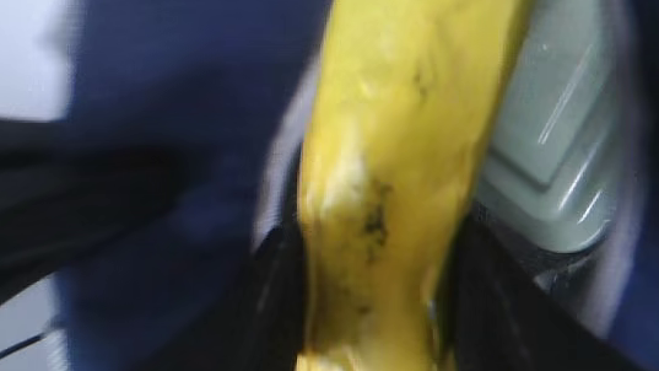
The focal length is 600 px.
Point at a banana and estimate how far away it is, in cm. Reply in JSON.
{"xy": [427, 23], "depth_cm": 10.5}
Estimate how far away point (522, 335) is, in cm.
7.9
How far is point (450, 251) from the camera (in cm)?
10.7
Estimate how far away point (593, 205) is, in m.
0.141
